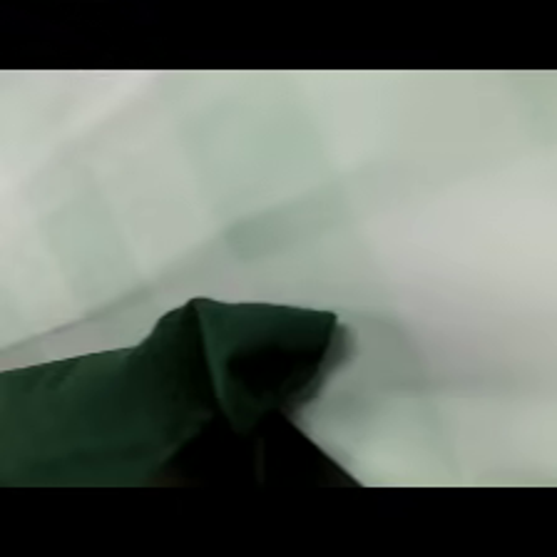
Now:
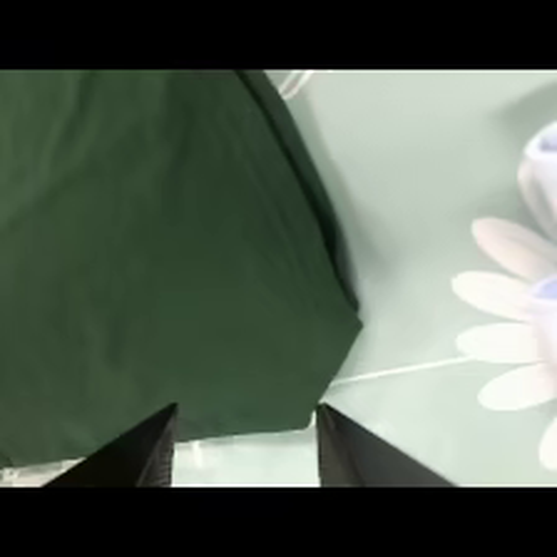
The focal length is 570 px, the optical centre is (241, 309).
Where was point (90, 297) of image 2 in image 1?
out of view
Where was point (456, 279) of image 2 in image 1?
out of view
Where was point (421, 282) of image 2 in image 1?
out of view
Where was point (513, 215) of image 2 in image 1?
out of view
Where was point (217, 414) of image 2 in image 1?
out of view
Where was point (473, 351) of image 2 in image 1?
out of view
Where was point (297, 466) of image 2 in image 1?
out of view
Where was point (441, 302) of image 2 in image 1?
out of view
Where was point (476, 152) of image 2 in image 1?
out of view
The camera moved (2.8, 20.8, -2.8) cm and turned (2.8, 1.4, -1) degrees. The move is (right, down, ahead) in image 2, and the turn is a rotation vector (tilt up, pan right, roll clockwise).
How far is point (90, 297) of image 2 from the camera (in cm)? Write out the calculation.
Same point in image 1: out of view, so can't triangulate
Estimated depth ≈ 33.0 cm
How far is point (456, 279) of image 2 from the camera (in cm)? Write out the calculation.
Same point in image 1: out of view, so can't triangulate
Estimated depth ≈ 20.5 cm
